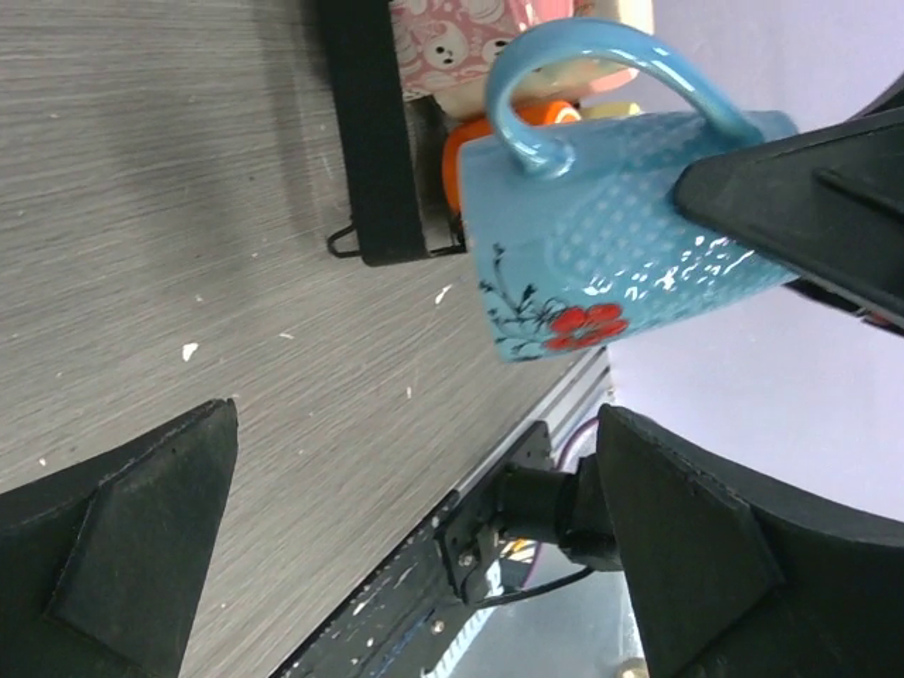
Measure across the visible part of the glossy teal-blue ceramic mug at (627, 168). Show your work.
Real size ~ 10.4 cm
Endpoints: (463, 214), (793, 123)
Size in the image = sqrt((793 - 463)**2 + (214 - 123)**2) = 342 px
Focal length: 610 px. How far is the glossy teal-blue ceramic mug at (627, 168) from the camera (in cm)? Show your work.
Depth = focal length * real size / size in the image = 610 * 10.4 / 342 = 18.5 cm
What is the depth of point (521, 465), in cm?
57.8
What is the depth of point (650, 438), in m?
0.116
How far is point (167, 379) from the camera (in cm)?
29.9
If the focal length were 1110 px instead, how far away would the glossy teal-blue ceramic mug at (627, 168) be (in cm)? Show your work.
Depth = focal length * real size / size in the image = 1110 * 10.4 / 342 = 33.8 cm
